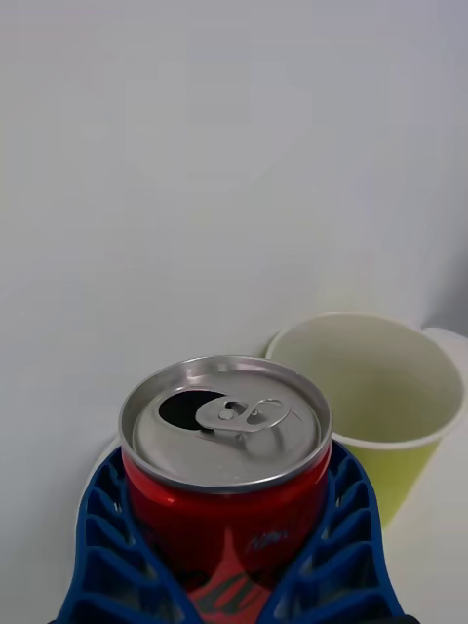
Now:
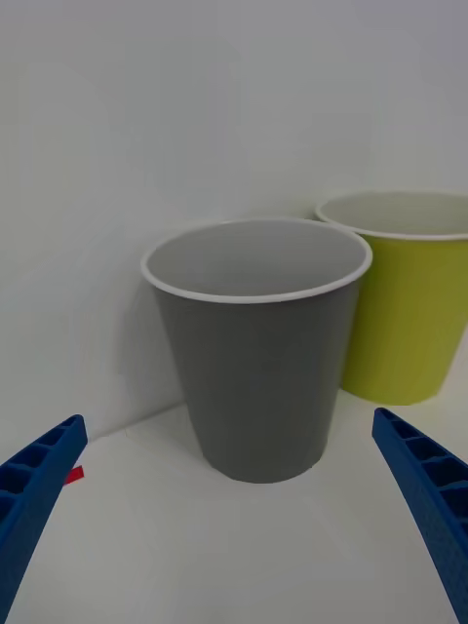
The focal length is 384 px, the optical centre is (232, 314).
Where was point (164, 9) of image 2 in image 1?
[57, 225]
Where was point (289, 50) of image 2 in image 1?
[220, 216]
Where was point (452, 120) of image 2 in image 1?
[388, 224]
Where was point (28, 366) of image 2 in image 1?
out of view
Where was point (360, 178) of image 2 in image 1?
[303, 307]
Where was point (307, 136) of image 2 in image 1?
[247, 292]
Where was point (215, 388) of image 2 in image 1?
out of view
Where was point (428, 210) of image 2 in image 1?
[373, 336]
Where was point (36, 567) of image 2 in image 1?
out of view
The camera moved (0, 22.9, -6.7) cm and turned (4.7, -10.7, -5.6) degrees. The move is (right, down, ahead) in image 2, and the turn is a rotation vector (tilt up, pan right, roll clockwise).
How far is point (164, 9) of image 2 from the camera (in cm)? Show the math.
In image 1: (57, 225)
Lens distortion: small
Without the rotation = (57, 225) rotated by (-4.7, 10.7, 5.6) degrees = (147, 250)
Parallax in y = 250 - 9 = 241 px
Pixels from centre = 250 - 314 = -64 px
Depth = (focal length · move down - pixels from centre · move ahead) / parallax = (384 · 22.9 - (-64) · (-6.7)) / 241 = (8793.6 - 428.8) / 241 = 8364.8 / 241 = 34.7 cm
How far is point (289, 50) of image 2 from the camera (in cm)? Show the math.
In image 1: (220, 216)
Lens distortion: small
Without the rotation = (220, 216) rotated by (-4.7, 10.7, 5.6) degrees = (300, 251)
Parallax in y = 251 - 50 = 201 px
Pixels from centre = 251 - 314 = -63 px
Depth = (focal length · move down - pixels from centre · move ahead) / parallax = (384 · 22.9 - (-63) · (-6.7)) / 201 = (8793.6 - 422.1) / 201 = 8371.5 / 201 = 41.6 cm
